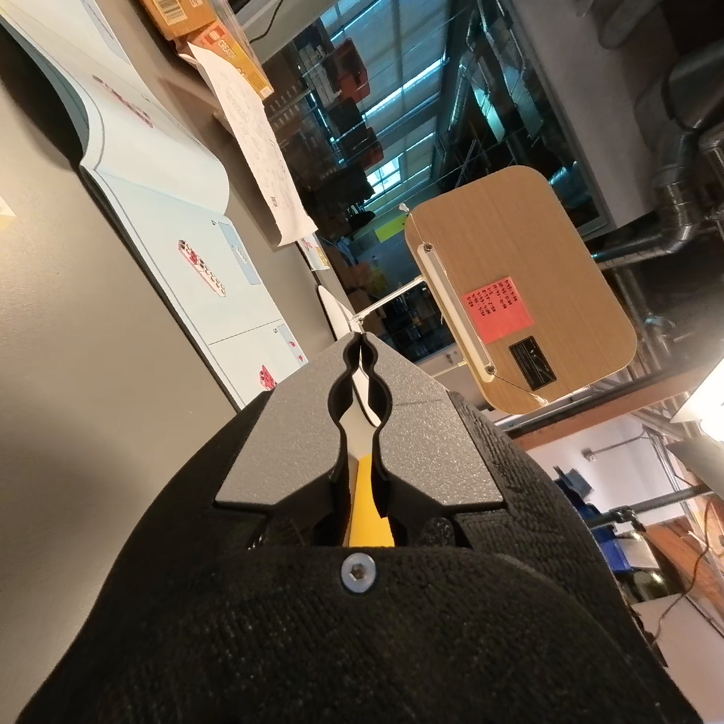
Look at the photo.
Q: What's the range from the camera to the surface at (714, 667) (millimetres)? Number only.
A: 3698
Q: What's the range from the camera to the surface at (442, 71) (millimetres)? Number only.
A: 4398
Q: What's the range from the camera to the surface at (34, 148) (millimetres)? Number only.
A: 132
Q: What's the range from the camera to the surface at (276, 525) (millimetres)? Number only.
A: 60
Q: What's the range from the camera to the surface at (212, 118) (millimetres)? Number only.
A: 360
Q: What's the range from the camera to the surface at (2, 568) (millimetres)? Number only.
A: 74
